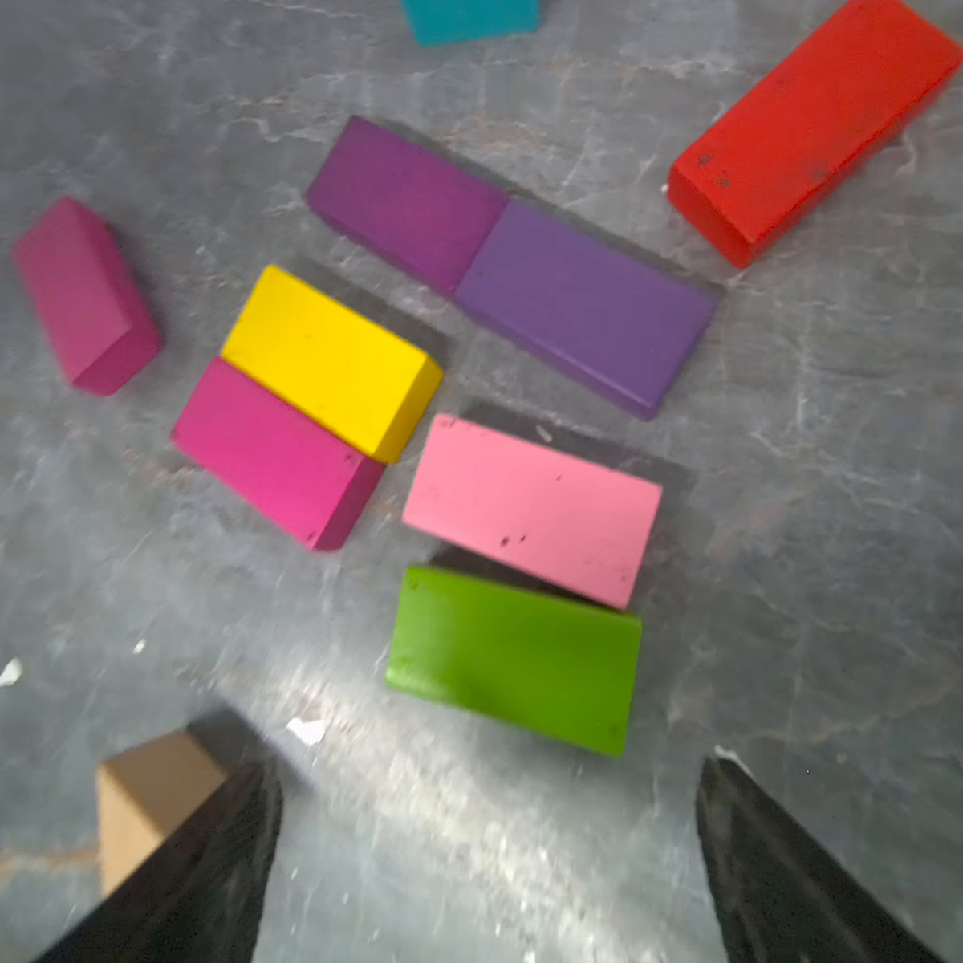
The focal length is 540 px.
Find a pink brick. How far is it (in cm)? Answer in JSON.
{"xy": [529, 506], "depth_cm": 13.4}
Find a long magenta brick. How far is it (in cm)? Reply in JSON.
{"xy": [84, 295], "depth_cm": 17.9}
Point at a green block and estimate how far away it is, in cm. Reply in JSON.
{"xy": [523, 656], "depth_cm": 13.0}
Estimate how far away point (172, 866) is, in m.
0.068
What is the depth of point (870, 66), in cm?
12.6
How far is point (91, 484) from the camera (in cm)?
18.7
